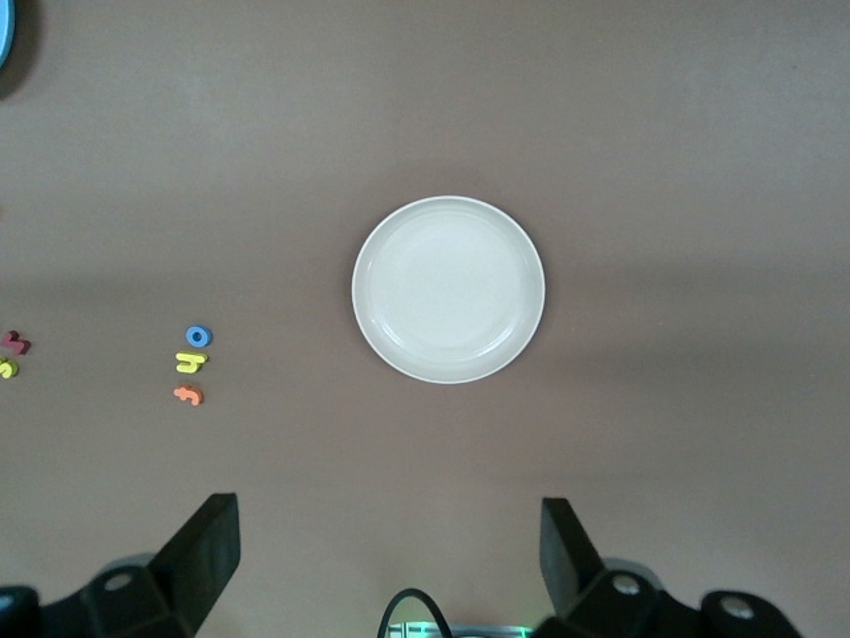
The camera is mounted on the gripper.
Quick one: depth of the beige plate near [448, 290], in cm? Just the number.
54.9
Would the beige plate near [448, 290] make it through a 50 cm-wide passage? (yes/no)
yes
